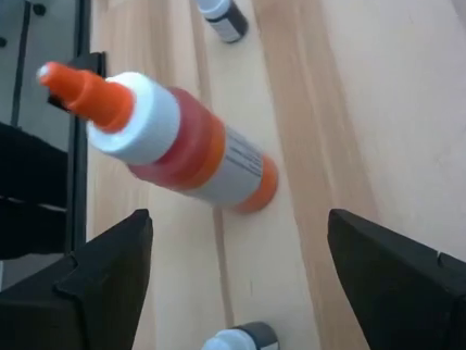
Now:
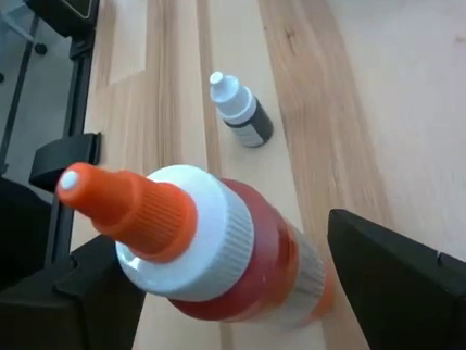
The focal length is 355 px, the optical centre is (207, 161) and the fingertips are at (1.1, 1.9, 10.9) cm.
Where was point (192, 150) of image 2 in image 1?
[183, 55]
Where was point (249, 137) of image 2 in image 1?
[226, 32]
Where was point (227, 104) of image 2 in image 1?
out of view
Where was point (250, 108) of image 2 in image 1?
[224, 2]
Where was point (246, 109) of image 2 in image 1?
[220, 3]
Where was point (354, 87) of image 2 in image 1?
out of view
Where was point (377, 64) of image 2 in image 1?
out of view
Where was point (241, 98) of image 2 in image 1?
out of view
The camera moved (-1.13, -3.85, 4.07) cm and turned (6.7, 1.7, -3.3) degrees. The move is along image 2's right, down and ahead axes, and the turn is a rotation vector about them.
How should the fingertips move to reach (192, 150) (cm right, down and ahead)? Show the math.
Same point in image 1: (183, 55)
Lens distortion: small
With the camera's turn undone = (183, 55) rotated by (-6.7, -1.7, 3.3) degrees = (178, 97)
Parallax in y = 97 − 150 = -53 px
Pixels from centre = 97 − 161 = -64 px
Depth = (focal length × move down − pixels from centre × move ahead) / parallax = (355 × (-3.85) − (-64) × 4.07) / (-53) = (-1366.75 − (-260.48)) / (-53) = -1106.27 / (-53) = 20.9 cm
Right of the camera = (x − centre x) × depth / focal length = (192 − 207) × 20.9 / 355 = -0.9 cm
Down from the camera = (y − centre y) × depth / focal length = (150 − 161) × 20.9 / 355 = -0.6 cm
From the fingertips = (right, down, depth) − fingertips = (-0.9, -0.6, 20.9) − (1.1, 1.9, 10.9) = (-2.0, -2.5, 10.0) cm
Would the fingertips close on that exact spot? no
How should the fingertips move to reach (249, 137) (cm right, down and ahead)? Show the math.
Same point in image 1: (226, 32)
Lens distortion: small
With the camera's turn undone = (226, 32) rotated by (-6.7, -1.7, 3.3) degrees = (221, 78)
Parallax in y = 78 − 137 = -59 px
Pixels from centre = 78 − 161 = -83 px
Depth = (focal length × move down − pixels from centre × move ahead) / parallax = (355 × (-3.85) − (-83) × 4.07) / (-59) = (-1366.75 − (-337.81)) / (-59) = -1028.94 / (-59) = 17.4 cm
Right of the camera = (x − centre x) × depth / focal length = (249 − 207) × 17.4 / 355 = 2.1 cm
Down from the camera = (y − centre y) × depth / focal length = (137 − 161) × 17.4 / 355 = -1.2 cm
From the fingertips = (right, down, depth) − fingertips = (2.1, -1.2, 17.4) − (1.1, 1.9, 10.9) = (1.0, -3.1, 6.5) cm
Would the fingertips close on that exact spot? no
